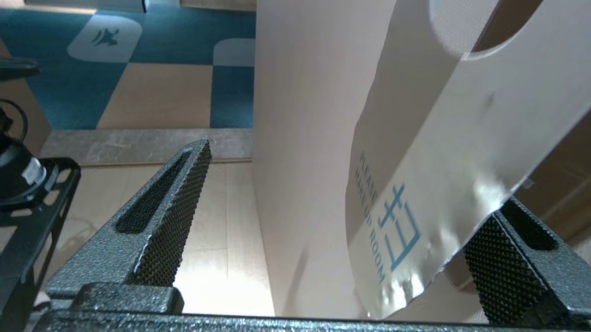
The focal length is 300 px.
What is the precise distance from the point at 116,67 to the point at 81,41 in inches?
19.03

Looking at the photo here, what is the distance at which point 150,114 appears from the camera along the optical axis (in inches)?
61.68

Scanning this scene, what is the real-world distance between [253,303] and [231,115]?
0.998 meters

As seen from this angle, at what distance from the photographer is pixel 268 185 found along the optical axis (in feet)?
2.828

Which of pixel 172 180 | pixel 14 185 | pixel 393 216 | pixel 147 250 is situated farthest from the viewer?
pixel 14 185

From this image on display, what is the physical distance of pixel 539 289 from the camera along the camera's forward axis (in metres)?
0.066

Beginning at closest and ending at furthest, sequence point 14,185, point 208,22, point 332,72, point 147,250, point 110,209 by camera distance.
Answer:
1. point 147,250
2. point 332,72
3. point 14,185
4. point 110,209
5. point 208,22

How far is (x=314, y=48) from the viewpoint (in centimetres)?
37.2

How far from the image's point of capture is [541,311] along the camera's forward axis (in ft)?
0.218

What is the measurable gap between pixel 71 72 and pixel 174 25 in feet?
2.940

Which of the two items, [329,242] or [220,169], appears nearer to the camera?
[329,242]

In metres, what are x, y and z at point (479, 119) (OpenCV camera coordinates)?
(0.043, -0.011, 0.069)

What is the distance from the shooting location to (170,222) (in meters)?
0.080

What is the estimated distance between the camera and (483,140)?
0.224 feet

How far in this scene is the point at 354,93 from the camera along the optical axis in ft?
0.868

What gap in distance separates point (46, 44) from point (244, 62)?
1.346 metres

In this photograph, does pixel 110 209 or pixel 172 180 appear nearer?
pixel 172 180

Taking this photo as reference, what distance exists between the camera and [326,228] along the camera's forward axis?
14.31 inches

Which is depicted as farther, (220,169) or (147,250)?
(220,169)

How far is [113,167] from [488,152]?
148.8 centimetres

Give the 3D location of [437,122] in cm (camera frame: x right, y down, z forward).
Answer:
(4.1, -1.3, 8.7)

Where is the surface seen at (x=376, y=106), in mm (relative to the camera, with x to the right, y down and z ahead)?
(36, -27, 134)

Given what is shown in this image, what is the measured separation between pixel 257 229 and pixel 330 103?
2.898 ft
